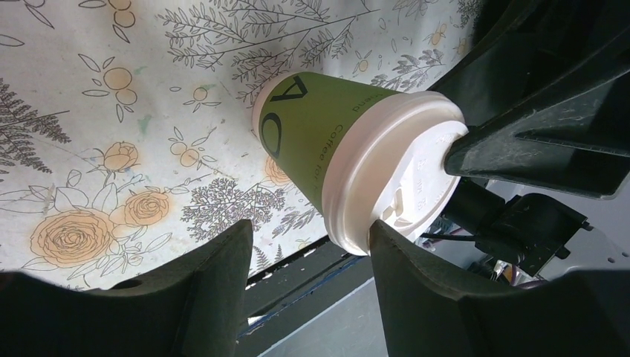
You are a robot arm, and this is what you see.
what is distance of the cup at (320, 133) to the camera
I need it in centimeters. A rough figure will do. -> About 15 cm.
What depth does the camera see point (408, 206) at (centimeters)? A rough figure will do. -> About 16 cm.
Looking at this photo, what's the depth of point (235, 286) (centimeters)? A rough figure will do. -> Around 12 cm.
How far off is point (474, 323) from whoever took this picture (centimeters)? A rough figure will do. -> 5 cm, roughly.
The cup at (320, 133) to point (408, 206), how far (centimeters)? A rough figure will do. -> Straight line: 6 cm.
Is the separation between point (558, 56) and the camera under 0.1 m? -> no
